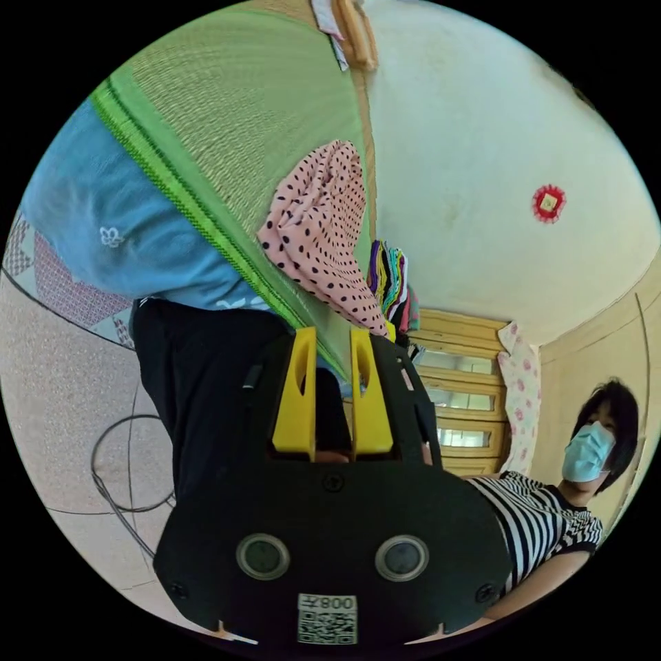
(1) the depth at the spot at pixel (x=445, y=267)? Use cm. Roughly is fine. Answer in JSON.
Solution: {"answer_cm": 163}
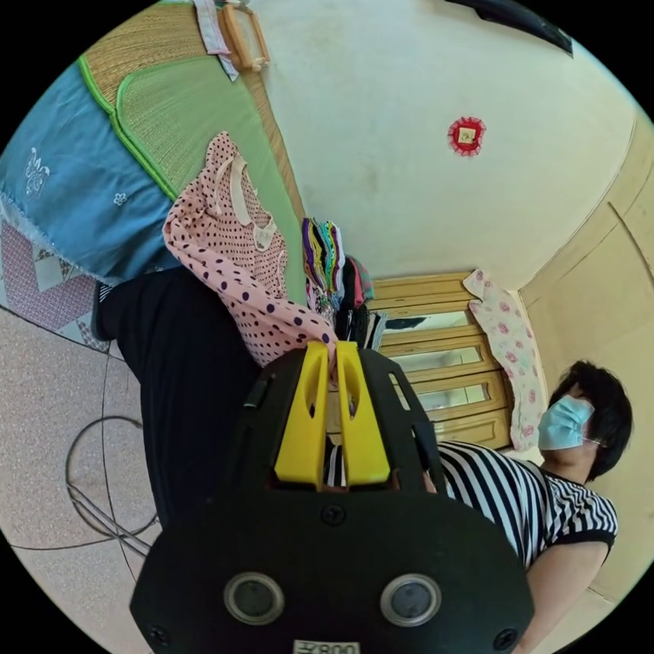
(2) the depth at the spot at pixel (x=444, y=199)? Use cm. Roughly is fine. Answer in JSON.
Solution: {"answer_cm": 160}
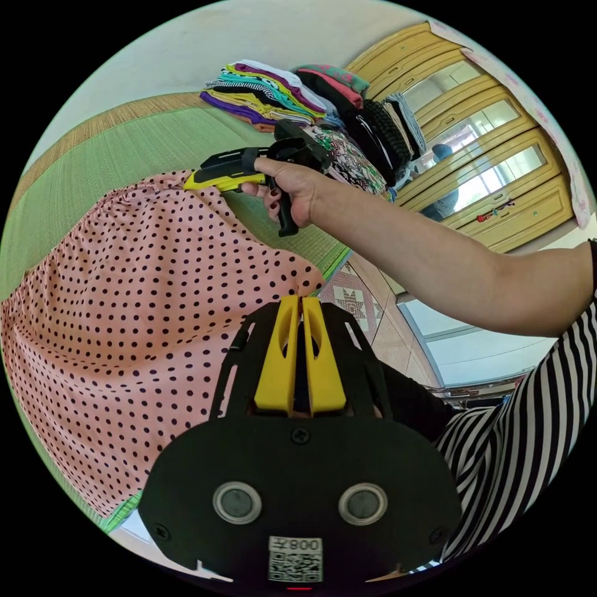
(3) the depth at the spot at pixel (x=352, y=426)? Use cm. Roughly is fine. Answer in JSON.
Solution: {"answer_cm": 5}
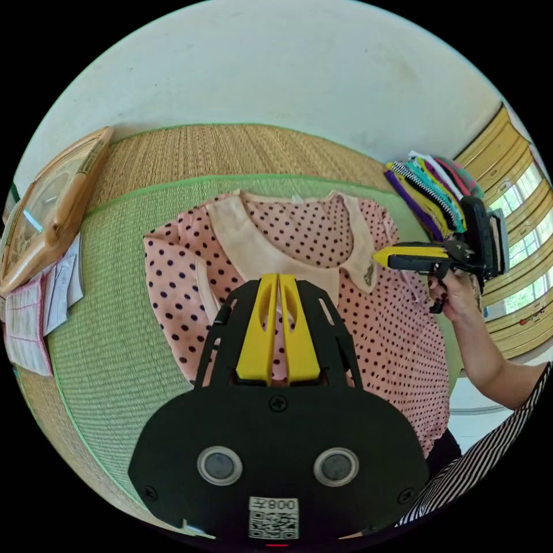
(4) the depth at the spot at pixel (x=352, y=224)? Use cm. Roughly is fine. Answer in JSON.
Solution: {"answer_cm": 35}
